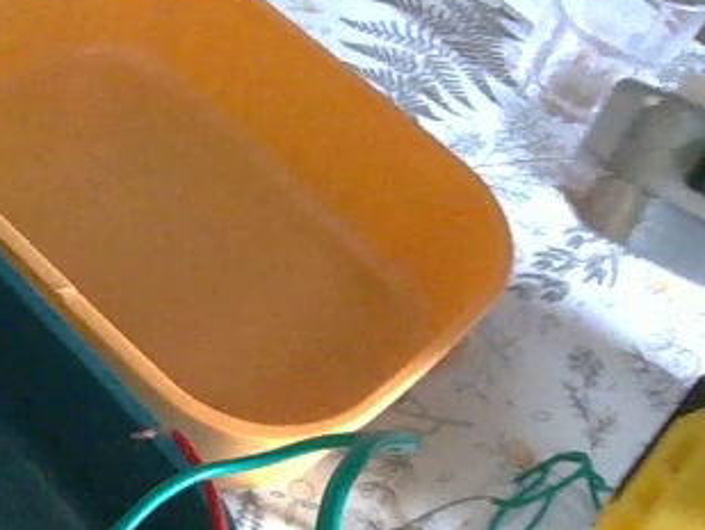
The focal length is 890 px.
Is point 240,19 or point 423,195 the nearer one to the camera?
point 423,195

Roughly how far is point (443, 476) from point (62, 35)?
26.3cm

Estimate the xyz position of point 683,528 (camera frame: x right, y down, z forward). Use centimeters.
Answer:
(6.8, 5.5, 18.1)

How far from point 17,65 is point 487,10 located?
0.286m

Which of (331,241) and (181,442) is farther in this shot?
(331,241)

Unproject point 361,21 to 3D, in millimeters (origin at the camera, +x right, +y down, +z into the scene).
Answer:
(5, -135, 512)

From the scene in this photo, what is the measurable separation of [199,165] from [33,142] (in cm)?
7.2

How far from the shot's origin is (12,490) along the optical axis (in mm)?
288

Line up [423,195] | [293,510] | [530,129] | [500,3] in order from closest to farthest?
[293,510] → [423,195] → [530,129] → [500,3]

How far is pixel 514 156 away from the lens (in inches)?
18.83

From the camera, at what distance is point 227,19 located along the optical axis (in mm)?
403

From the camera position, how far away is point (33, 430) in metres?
0.294

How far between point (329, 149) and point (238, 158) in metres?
0.047

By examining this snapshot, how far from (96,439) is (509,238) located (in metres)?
0.168

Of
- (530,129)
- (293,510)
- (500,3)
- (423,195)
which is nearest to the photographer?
(293,510)

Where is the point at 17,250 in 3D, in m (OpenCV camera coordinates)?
(-0.104, -0.004, 0.273)

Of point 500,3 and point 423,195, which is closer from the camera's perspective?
point 423,195

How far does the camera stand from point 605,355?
0.408 metres

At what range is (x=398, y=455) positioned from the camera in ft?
1.122

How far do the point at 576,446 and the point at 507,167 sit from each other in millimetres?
161

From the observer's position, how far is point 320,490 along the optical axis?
0.324 meters

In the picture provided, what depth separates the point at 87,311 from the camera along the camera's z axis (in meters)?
0.266

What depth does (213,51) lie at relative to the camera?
16.35 inches
